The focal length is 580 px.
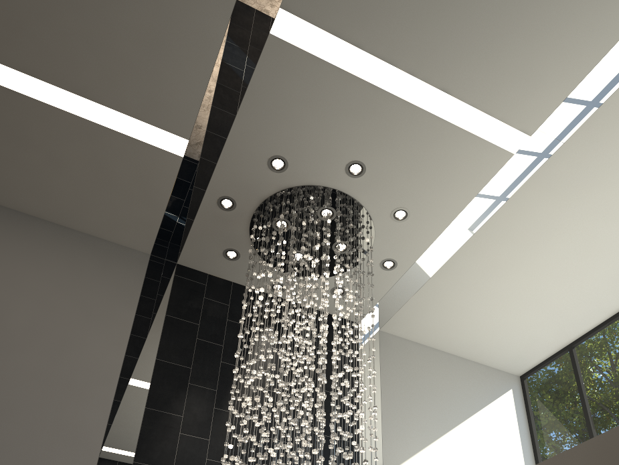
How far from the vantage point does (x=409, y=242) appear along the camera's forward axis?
6.22 meters

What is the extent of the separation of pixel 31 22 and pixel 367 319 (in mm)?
4468

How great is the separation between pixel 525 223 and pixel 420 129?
1581 millimetres

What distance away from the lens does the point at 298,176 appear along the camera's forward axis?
5.69 metres

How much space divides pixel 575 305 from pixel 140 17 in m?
5.39

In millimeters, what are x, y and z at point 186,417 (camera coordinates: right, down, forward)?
(-1202, 1757, 5366)

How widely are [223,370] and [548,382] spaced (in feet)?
14.3

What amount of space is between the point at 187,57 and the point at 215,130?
0.65m

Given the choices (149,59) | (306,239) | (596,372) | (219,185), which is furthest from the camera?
(596,372)

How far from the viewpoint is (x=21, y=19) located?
189 inches

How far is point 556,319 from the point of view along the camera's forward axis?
6994 mm

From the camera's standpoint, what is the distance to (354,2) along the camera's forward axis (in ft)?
15.1

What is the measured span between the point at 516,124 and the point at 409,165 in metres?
0.94

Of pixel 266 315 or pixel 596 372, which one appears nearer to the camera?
pixel 266 315

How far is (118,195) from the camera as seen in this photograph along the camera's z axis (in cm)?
594

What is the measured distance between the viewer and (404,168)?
5.57 metres

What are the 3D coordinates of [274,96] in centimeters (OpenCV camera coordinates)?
(-29, -107, 514)

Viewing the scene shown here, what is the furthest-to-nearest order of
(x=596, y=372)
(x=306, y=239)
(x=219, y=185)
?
(x=596, y=372)
(x=306, y=239)
(x=219, y=185)

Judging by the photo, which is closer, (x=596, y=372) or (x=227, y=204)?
(x=227, y=204)

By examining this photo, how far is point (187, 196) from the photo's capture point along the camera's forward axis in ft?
19.4

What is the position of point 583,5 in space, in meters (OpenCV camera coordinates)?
(1.93, -1.54, 4.56)

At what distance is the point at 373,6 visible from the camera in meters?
4.63

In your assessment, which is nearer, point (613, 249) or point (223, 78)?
point (223, 78)
